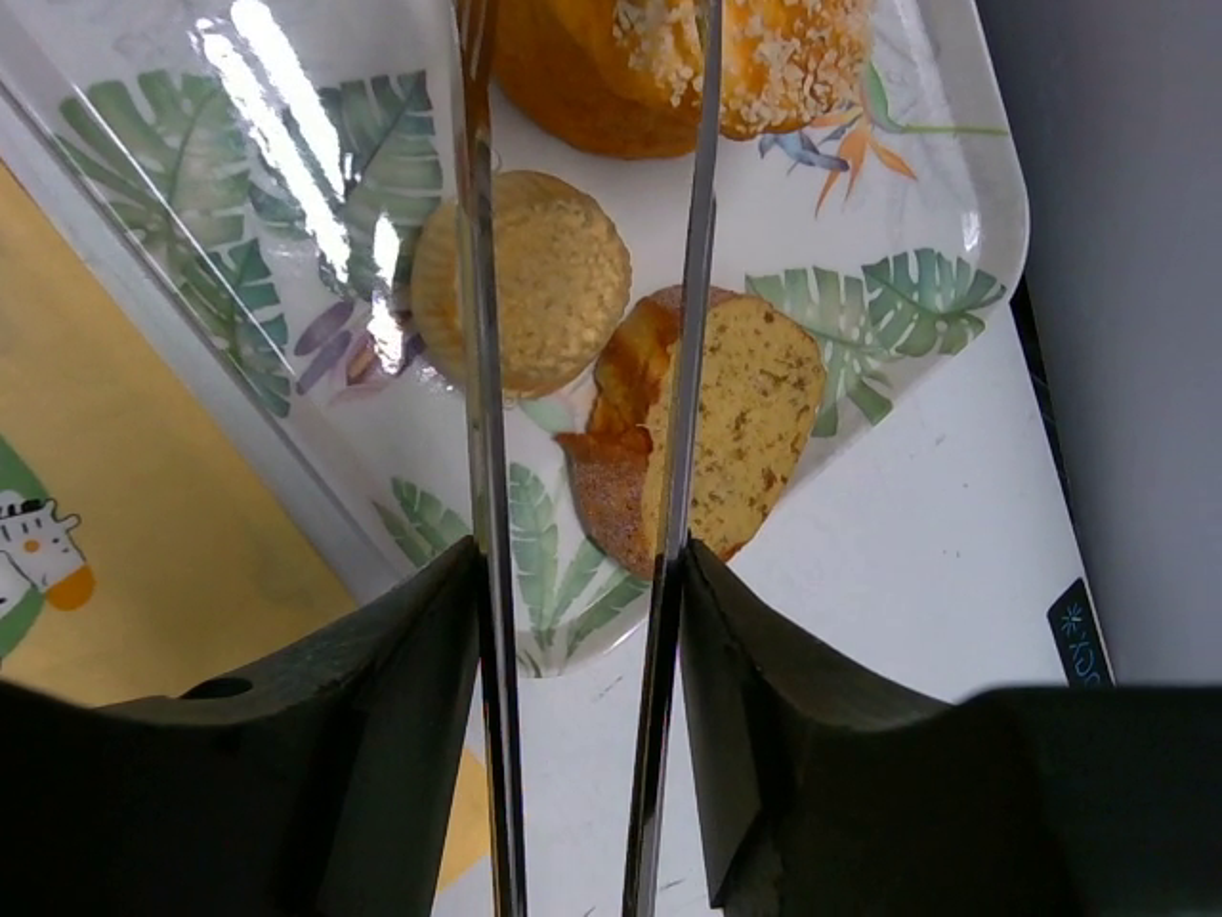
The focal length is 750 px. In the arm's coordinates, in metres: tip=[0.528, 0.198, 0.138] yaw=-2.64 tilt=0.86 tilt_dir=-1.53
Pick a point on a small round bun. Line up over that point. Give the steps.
Small round bun: at (554, 277)
Where the gripper would land: (437, 476)
Error right in the image ≈ 0.024 m
Error up in the image ≈ 0.062 m
Image right, in the arm's axes = (cos(yaw), sin(yaw)) = (cos(-2.64), sin(-2.64)) = (-0.877, -0.481)
Image up, in the arm's axes = (-sin(yaw), cos(yaw)) = (0.481, -0.877)
Move = error right × image right + error up × image up = 0.024 × (-0.877, -0.481) + 0.062 × (0.481, -0.877) = (0.009, -0.066) m
Target = tip + move = (0.528, 0.198) + (0.009, -0.066) = (0.537, 0.132) m
Distance to move = √(0.009² + (-0.066)²) = 0.067 m
Lined up before the move (within 0.02 m)? 0.067 ≥ 0.02, so no
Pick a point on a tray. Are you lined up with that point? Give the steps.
Tray: at (936, 172)
Where the gripper would land: (437, 476)
Error right in the image ≈ 0.215 m
Error up in the image ≈ 0.120 m
Image right, in the arm's axes = (cos(yaw), sin(yaw)) = (cos(-2.64), sin(-2.64)) = (-0.877, -0.481)
Image up, in the arm's axes = (-sin(yaw), cos(yaw)) = (0.481, -0.877)
Move = error right × image right + error up × image up = 0.215 × (-0.877, -0.481) + 0.120 × (0.481, -0.877) = (-0.131, -0.209) m
Target = tip + move = (0.528, 0.198) + (-0.131, -0.209) = (0.397, -0.011) m
Distance to move = √((-0.131)² + (-0.209)²) = 0.247 m
Lined up (within 0.02 m)? 0.247 ≥ 0.02, so no
